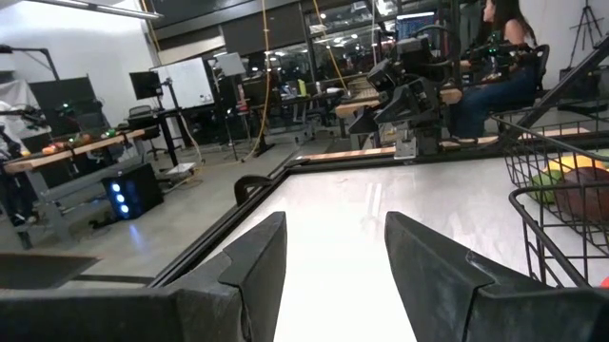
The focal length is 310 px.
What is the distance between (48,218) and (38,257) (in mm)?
356

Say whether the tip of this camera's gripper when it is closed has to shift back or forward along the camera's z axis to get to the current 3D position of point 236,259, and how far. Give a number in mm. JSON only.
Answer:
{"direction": "back", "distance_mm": 40}

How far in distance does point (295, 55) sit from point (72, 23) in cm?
314.3

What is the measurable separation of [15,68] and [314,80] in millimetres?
3729

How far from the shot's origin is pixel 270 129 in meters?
5.513

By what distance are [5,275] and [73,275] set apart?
28.72 inches

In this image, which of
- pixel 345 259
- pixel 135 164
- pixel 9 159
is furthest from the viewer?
pixel 135 164

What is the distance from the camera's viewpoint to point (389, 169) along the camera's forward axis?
0.747 metres

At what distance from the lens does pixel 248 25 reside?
4898 mm

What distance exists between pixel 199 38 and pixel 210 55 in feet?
1.115

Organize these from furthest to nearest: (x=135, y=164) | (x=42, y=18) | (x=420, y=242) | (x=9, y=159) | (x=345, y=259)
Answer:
(x=42, y=18), (x=135, y=164), (x=9, y=159), (x=345, y=259), (x=420, y=242)

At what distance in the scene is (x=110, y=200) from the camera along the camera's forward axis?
10.733ft

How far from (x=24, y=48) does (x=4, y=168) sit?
181.1 centimetres

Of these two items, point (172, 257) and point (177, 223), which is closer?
point (172, 257)

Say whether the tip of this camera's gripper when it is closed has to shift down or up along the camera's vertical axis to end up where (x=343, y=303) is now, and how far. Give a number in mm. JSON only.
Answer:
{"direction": "down", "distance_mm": 131}

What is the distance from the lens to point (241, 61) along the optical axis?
4868 mm

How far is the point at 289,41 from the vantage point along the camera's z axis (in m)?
4.818

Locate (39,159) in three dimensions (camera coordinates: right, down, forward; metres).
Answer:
(-2.352, -0.131, 2.670)

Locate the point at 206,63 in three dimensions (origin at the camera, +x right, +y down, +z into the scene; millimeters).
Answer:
(-1666, -1820, 5028)

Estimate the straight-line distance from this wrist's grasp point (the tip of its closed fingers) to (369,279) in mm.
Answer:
304

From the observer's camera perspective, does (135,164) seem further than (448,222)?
Yes

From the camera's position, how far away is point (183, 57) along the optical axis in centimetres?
532.1

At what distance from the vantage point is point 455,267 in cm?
6.6

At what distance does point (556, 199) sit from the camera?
16.76 inches

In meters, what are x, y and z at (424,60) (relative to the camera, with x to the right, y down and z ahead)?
(0.224, -0.217, 0.585)

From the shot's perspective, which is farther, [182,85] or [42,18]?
[182,85]

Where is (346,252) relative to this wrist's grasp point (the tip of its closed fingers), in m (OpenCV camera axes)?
(0.047, 0.096, 0.343)
